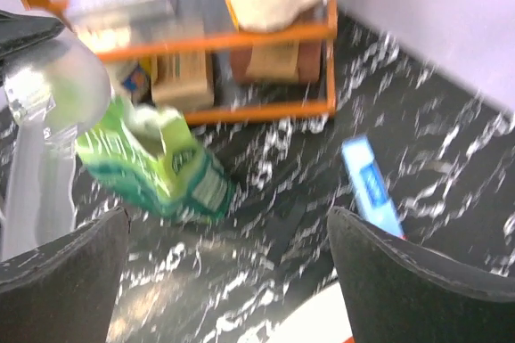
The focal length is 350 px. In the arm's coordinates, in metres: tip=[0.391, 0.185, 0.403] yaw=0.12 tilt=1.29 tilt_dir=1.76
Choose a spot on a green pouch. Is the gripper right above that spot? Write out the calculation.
Green pouch: at (143, 151)
Spot straight below the gripper: (293, 291)
Offset right in the image: about -0.137 m
Offset up in the image: about 0.128 m
Image right, in the arm's axes = (cos(yaw), sin(yaw)) = (cos(0.12), sin(0.12)) = (0.993, 0.120)
Image up, in the arm's axes = (-sin(yaw), cos(yaw)) = (-0.120, 0.993)
Move = offset right * image right + offset up * image up = -0.137 * (0.993, 0.120) + 0.128 * (-0.120, 0.993) = (-0.151, 0.111) m
Target = tip + move = (0.391, 0.185) + (-0.151, 0.111) = (0.240, 0.296) m
Distance to move = sqrt((-0.151)^2 + 0.111^2) = 0.187 m
Lined up (within 0.02 m)? 0.187 >= 0.02, so no
